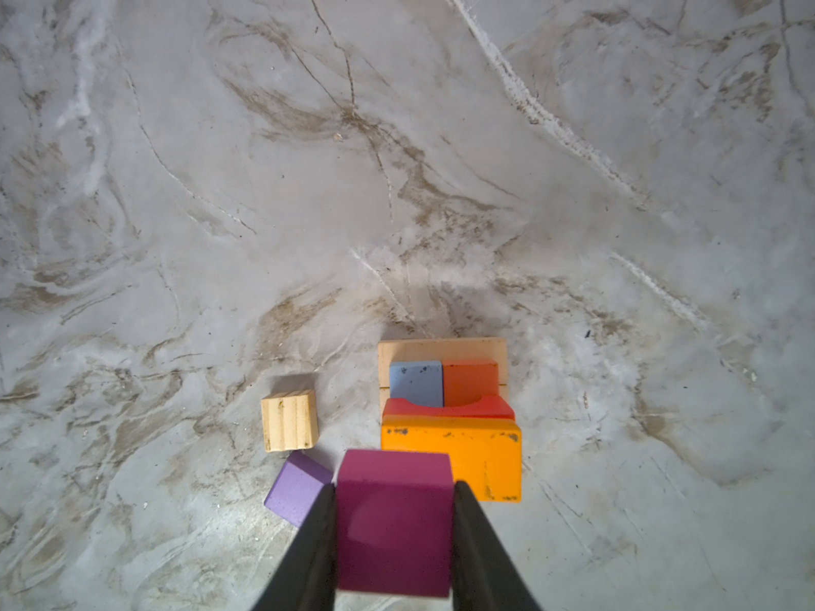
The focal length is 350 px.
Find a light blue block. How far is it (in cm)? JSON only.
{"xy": [414, 378], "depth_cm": 18.6}
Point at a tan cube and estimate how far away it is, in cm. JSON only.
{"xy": [291, 431], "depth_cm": 20.5}
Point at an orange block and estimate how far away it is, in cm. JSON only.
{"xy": [469, 376], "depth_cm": 18.4}
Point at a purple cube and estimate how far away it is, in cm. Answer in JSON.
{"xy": [301, 478], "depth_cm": 20.4}
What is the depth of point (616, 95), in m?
0.209
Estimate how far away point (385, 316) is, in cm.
21.7
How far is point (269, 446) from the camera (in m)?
0.207
